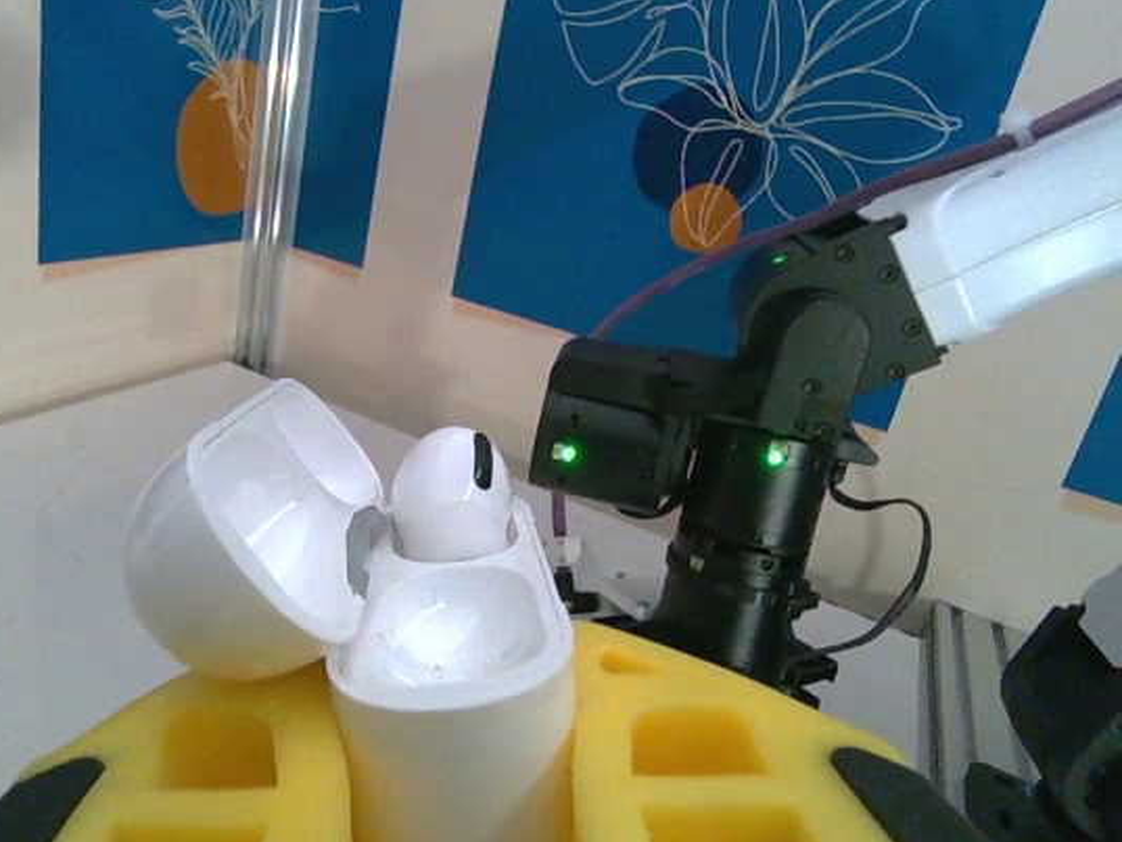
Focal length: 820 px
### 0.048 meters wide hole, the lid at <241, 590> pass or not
yes

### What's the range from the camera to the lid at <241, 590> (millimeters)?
The lid at <241, 590> sits about 61 millimeters away.

